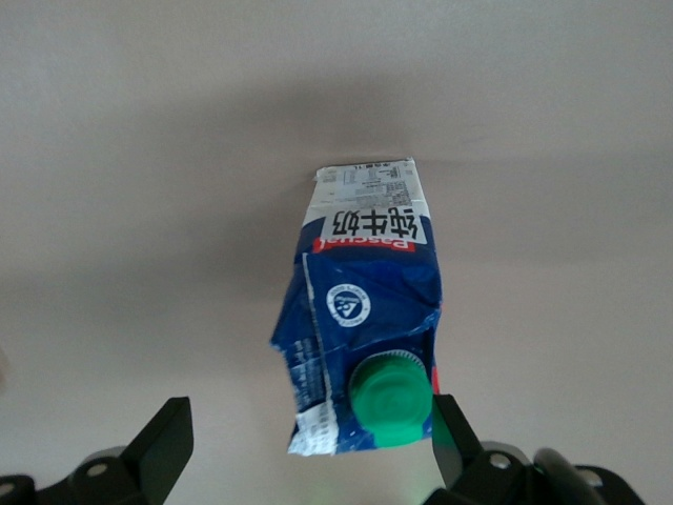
Q1. Is the surface at <252, 250> less than 30 cm from the camera? Yes or no?
A1. No

Q2. Range to the surface at <89, 45>? A rough figure will do.
A2. ~29 cm

Q3. If I'm looking through this camera, how far away is the surface at <311, 470>? A rough figure will do.
A3. ~50 cm

